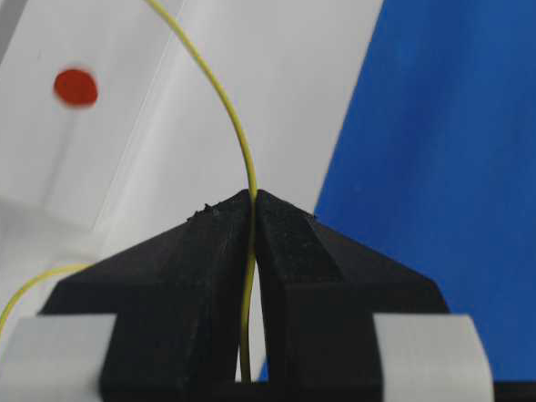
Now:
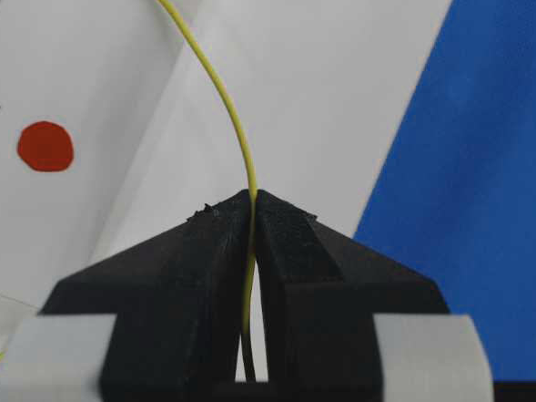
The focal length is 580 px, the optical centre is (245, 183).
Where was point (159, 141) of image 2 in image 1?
[164, 91]
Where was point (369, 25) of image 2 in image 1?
[326, 1]
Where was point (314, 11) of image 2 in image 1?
out of view
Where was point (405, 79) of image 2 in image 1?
[358, 44]
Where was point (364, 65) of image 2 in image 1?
[324, 31]
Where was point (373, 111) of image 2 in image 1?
[334, 68]
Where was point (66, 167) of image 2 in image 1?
[92, 103]
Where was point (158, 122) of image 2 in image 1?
[163, 72]
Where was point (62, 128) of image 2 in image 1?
[89, 72]
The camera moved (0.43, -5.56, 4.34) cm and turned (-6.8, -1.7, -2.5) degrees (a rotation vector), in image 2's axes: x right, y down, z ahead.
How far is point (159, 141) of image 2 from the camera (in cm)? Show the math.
In image 1: (164, 91)
Lens distortion: small
Without the rotation = (164, 91) rotated by (6.8, 1.7, 2.5) degrees = (185, 16)
Disparity in y = 16 - 141 = -125 px
Pixels from centre = 16 - 183 = -167 px
Depth = (focal length * move down - pixels from centre * move ahead) / disparity = (580 * (-5.56) - (-167) * 4.34) / (-125) = (-3224.8 - (-724.78)) / (-125) = -2500.02 / (-125) = 20.0 cm
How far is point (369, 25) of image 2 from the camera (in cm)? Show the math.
In image 1: (326, 1)
Lens distortion: small
Without the rotation = (326, 1) rotated by (6.8, 1.7, 2.5) degrees = (358, -75)
Disparity in y = -75 - 25 = -100 px
Pixels from centre = -75 - 183 = -258 px
Depth = (focal length * move down - pixels from centre * move ahead) / disparity = (580 * (-5.56) - (-258) * 4.34) / (-100) = (-3224.8 - (-1119.72)) / (-100) = -2105.08 / (-100) = 21.1 cm
